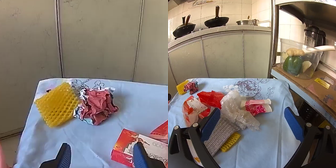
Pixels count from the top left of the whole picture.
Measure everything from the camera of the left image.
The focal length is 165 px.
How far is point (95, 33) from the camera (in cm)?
65.6
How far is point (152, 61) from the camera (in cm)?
91.2
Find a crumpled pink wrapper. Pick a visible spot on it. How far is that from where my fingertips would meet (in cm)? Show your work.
Where the fingertips would meet: at (102, 148), depth ≈ 13.1 cm
Crumpled pink wrapper: at (99, 105), depth ≈ 24.6 cm
Ahead = object depth − fingertip depth = 24.6 − 13.1 = 11.5 cm
Right of the fingertips ≈ -0.6 cm
Down from the fingertips ≈ -3.5 cm
Distance = √(ahead² + right² + down²) = √(11.5² + (-0.6)² + (-3.5)²) = 12.0 cm
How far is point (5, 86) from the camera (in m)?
0.600
